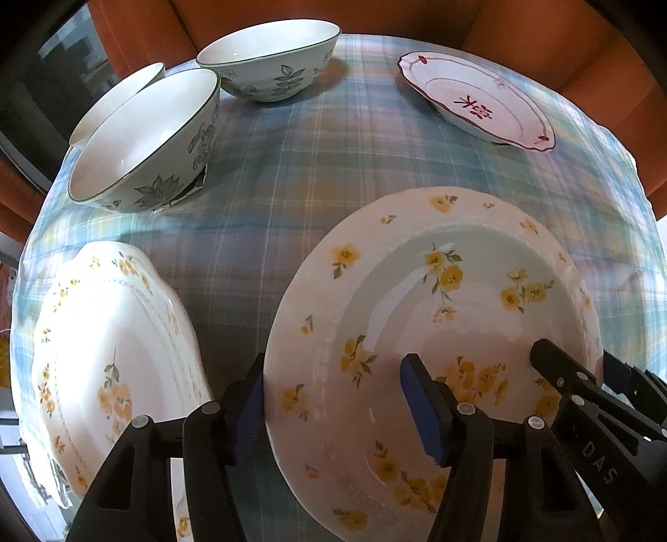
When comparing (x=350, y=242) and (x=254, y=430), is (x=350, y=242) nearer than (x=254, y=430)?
No

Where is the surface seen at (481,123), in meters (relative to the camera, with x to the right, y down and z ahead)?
(0.138, -0.160, 0.176)

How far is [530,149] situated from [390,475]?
243 millimetres

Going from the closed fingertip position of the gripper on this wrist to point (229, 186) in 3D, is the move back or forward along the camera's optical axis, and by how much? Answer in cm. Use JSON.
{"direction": "forward", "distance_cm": 2.6}

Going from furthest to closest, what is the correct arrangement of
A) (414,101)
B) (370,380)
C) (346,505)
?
(414,101) → (370,380) → (346,505)

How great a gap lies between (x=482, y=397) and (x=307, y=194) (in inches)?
6.40

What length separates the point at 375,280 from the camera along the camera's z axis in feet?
0.366

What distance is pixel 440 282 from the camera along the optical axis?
0.127m

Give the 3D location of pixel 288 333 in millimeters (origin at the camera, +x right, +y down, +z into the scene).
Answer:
(-19, 17, 100)

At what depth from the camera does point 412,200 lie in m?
0.117

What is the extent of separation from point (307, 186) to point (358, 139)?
0.060m

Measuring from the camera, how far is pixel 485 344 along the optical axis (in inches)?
4.95

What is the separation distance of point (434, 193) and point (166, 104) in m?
0.198

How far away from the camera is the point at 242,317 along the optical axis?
133 mm

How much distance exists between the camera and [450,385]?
0.121 m

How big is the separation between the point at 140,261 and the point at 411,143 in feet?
0.661

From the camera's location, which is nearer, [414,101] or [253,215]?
[253,215]

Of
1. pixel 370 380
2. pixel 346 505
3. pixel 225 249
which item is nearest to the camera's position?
pixel 346 505

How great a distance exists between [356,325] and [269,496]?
111mm

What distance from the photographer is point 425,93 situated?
0.146 meters

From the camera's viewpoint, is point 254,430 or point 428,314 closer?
point 254,430

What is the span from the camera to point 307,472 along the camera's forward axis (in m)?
0.080

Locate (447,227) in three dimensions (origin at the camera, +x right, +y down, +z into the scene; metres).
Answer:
(0.054, -0.032, 0.114)

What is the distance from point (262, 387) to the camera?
3.67 inches

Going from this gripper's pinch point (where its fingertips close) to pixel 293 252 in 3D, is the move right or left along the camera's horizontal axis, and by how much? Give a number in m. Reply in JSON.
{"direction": "left", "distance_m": 0.024}

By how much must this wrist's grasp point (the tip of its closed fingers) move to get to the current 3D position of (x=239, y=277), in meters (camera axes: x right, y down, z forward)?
(-0.055, -0.043, 0.009)

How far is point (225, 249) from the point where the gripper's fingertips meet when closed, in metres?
0.091
